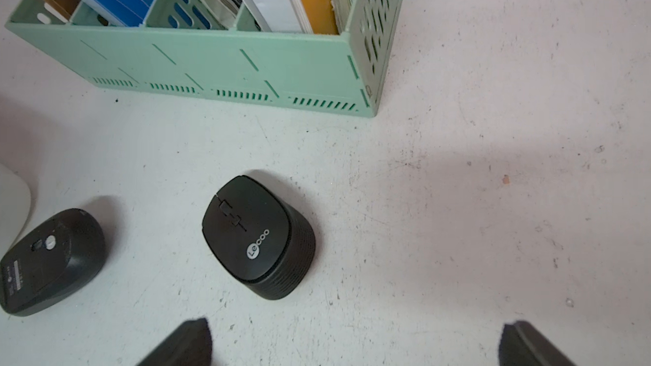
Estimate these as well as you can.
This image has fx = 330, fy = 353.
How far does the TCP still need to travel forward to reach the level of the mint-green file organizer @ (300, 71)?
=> About 0.174 m.
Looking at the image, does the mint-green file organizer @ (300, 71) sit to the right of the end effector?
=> No.
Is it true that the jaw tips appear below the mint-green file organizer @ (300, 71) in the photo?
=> Yes.
